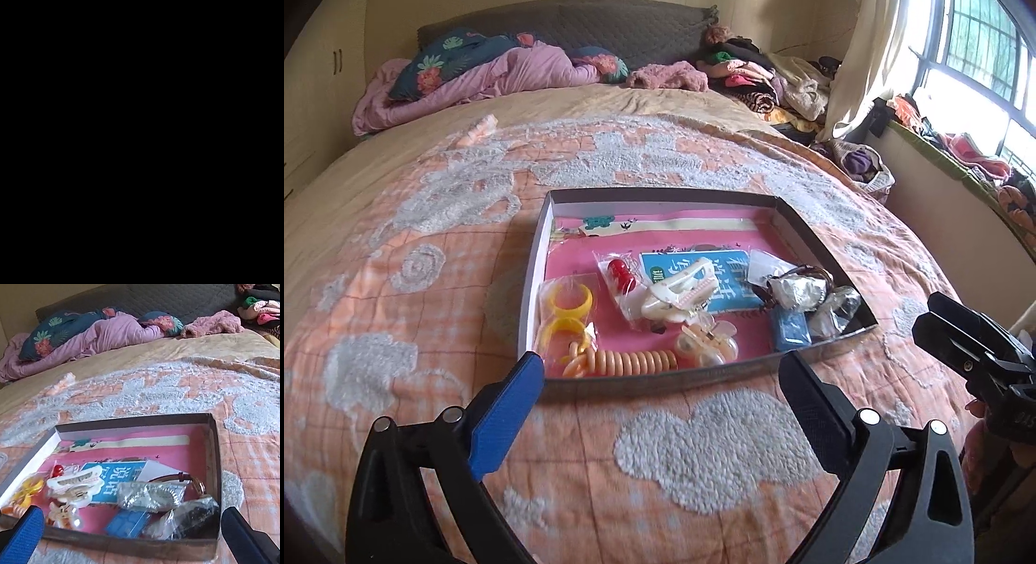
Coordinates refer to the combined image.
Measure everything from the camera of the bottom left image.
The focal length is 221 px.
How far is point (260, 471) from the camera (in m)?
0.246
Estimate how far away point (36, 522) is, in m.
0.101
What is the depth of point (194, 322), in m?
1.285
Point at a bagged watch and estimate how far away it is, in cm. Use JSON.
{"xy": [152, 495], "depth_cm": 22.2}
